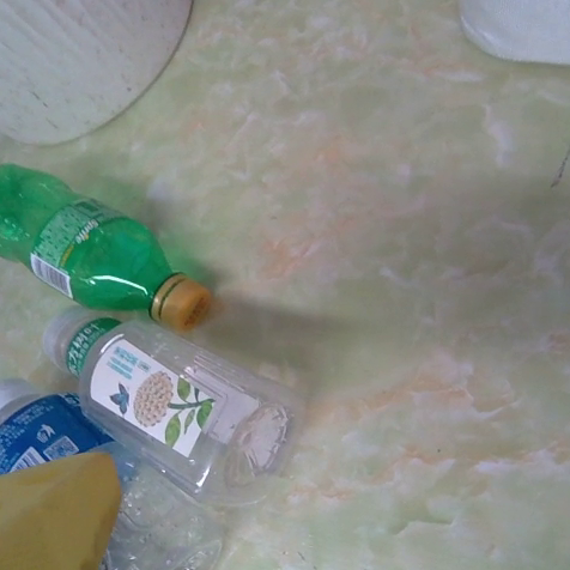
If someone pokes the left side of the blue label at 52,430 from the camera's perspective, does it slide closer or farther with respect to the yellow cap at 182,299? closer
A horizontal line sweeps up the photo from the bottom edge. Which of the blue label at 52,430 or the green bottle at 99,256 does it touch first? the blue label
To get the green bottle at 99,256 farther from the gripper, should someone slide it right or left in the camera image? left
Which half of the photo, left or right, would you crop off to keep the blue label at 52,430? right
